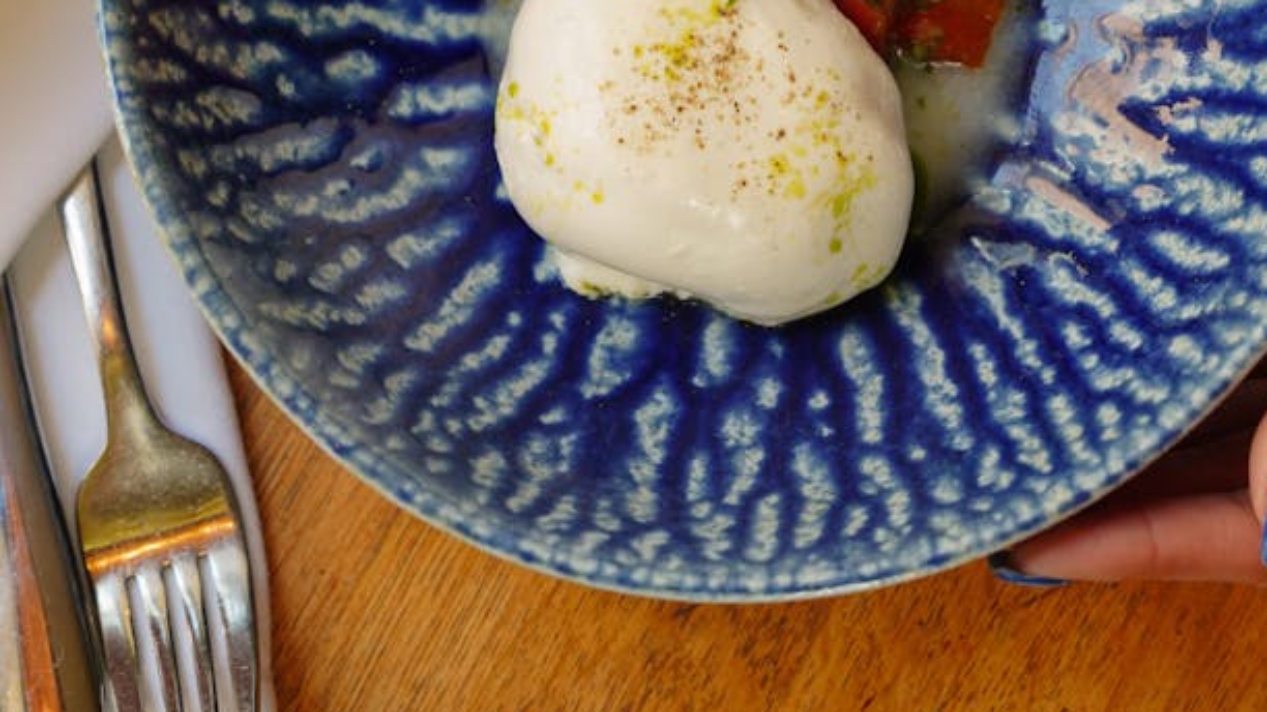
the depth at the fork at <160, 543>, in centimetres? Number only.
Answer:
51.8
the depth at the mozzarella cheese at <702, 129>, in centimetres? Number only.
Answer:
51.7
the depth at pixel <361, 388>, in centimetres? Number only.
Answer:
50.4
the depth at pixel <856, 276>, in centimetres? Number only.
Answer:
52.1
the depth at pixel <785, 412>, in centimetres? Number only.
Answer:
52.1
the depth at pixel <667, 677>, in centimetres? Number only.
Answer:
52.0
